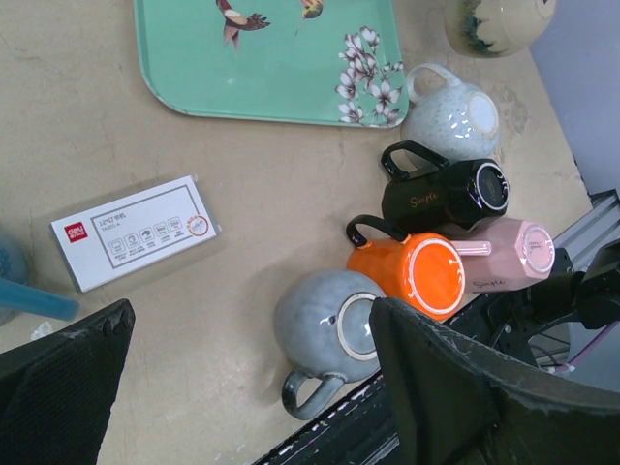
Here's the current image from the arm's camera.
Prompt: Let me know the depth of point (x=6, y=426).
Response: 3.0 in.

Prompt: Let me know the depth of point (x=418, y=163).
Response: 19.4 in.

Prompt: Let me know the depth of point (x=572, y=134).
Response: 29.2 in.

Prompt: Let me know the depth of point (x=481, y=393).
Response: 3.3 in.

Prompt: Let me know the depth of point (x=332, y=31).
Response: 19.0 in.

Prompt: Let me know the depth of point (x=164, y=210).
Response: 12.7 in.

